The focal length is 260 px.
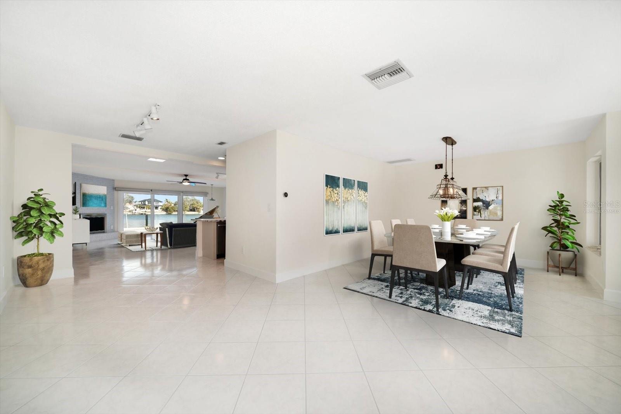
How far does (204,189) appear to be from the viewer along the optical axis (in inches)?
529

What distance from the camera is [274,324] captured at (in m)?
2.69

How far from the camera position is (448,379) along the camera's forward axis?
5.95ft

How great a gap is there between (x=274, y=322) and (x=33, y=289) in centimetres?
378

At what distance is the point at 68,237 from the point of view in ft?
14.6

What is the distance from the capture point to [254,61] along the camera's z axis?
7.35ft

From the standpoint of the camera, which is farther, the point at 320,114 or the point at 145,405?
the point at 320,114

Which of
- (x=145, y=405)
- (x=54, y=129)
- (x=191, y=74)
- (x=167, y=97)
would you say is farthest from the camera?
(x=54, y=129)

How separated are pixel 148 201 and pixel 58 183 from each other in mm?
7740

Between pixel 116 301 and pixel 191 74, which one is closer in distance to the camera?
pixel 191 74

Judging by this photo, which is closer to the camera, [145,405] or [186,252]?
[145,405]

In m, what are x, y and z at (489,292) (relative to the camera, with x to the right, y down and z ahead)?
(2.51, 1.19, 3.67)

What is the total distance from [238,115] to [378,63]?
200cm

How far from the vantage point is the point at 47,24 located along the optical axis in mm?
1821

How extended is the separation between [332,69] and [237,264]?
3.87 metres

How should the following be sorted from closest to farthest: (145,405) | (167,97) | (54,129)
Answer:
(145,405), (167,97), (54,129)

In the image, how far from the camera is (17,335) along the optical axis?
244 centimetres

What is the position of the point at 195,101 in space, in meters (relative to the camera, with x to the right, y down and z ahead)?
(-1.35, -1.24, 3.07)

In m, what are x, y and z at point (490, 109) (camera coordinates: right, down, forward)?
(2.28, -1.23, 3.33)

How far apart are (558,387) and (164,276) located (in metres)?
5.06

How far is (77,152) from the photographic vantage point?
5.90 metres

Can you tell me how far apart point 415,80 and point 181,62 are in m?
2.16

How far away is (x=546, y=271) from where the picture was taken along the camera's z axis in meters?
4.85
